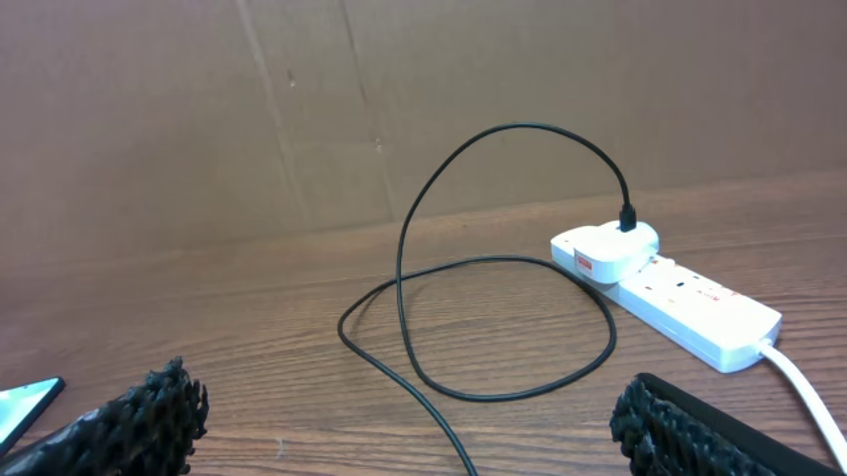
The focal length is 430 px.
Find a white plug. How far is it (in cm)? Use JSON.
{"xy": [707, 317], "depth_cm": 31.4}
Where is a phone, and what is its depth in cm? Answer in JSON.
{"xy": [24, 401], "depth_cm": 41.7}
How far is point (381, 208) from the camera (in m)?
0.66
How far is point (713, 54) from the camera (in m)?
0.51
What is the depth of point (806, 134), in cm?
52.8
